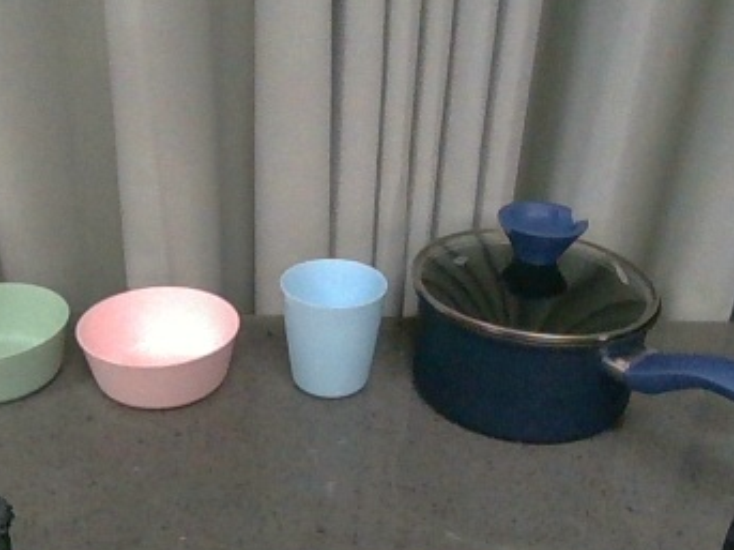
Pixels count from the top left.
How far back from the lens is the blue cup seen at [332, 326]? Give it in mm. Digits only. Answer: 584
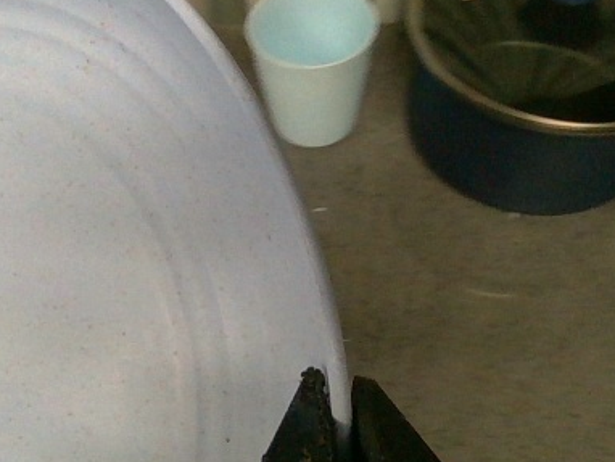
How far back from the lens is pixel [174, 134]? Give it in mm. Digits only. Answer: 119
